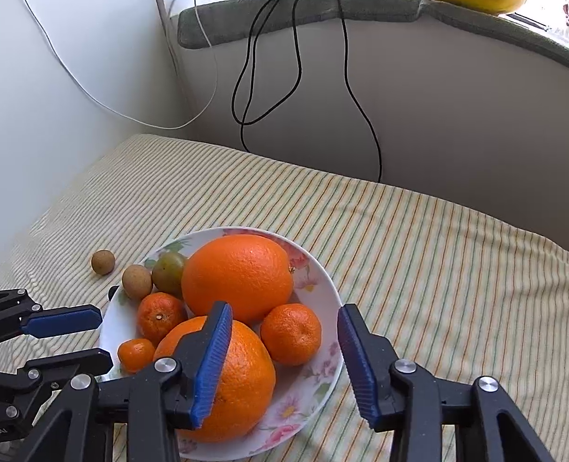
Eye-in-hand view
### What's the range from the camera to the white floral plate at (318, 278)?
20.2 centimeters

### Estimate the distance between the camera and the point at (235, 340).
13.7 centimeters

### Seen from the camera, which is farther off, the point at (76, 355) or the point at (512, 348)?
the point at (512, 348)

